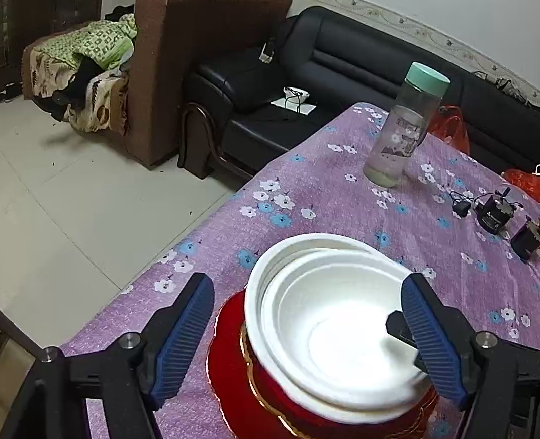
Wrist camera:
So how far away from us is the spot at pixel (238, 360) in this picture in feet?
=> 0.7 feet from the camera.
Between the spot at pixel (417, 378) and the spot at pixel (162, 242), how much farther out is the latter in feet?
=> 3.5 feet, approximately.
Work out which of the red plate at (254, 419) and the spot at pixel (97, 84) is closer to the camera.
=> It looks like the red plate at (254, 419) is nearer.
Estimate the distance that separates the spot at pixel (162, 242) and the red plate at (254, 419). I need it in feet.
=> About 3.8 feet, straight-line.
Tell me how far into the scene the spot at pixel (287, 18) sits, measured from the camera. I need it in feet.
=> Maybe 4.9 feet.
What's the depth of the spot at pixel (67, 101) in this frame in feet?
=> Close to 4.3 feet.
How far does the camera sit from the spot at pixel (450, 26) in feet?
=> Around 4.1 feet.
